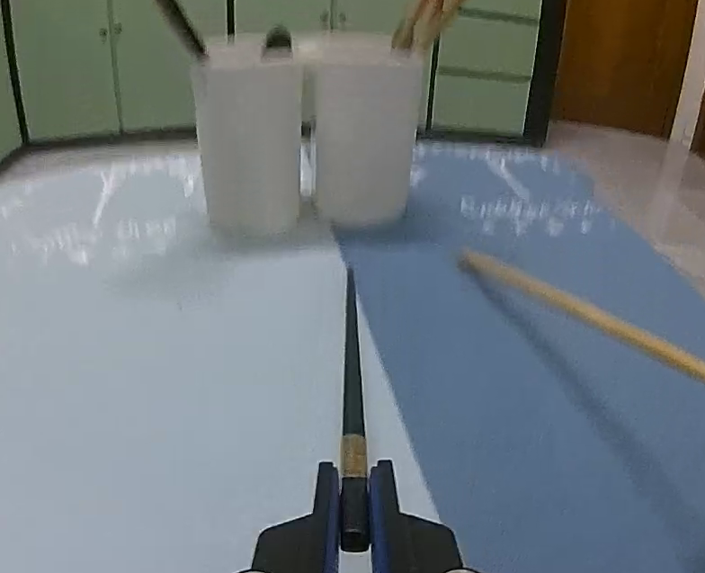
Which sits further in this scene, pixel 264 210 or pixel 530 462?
pixel 264 210

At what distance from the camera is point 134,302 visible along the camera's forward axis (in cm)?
30.5

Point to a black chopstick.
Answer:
[351, 371]

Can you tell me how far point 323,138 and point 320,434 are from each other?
20.5 cm

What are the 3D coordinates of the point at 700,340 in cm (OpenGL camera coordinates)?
(22.0, -3.0, -29.8)

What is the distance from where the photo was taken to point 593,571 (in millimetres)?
174

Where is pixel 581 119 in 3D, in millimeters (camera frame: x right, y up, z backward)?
(1145, 861, -2528)

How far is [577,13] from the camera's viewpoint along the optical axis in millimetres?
2224

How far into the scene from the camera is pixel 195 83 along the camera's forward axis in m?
0.317

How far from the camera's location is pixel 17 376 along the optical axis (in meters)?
0.249

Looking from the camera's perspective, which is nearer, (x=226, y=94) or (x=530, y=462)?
(x=530, y=462)

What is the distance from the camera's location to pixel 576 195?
1.505ft

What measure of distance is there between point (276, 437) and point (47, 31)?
7.216 feet

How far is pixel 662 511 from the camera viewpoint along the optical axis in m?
0.196

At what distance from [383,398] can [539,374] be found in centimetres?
8.3

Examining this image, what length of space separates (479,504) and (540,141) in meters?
2.078

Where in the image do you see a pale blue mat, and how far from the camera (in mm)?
(39,398), 237 mm

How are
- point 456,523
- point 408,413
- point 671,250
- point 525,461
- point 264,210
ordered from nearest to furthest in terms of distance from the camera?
point 456,523 → point 525,461 → point 408,413 → point 264,210 → point 671,250

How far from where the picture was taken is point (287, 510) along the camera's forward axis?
0.649ft
